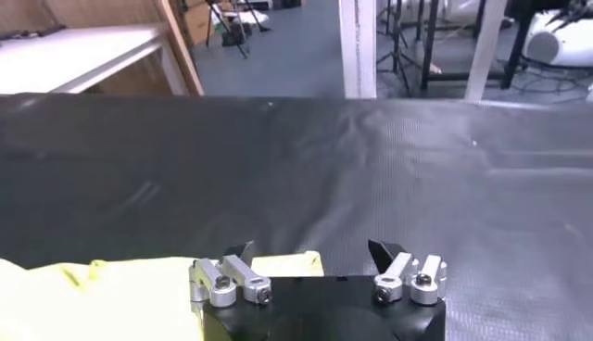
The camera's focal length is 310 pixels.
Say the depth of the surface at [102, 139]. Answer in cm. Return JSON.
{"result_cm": 47}
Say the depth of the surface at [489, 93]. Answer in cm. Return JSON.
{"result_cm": 193}
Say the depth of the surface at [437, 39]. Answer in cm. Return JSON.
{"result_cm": 272}
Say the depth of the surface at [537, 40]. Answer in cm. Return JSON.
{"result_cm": 206}
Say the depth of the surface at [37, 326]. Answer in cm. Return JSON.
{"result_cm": 23}
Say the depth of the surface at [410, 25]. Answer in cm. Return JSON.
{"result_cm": 310}
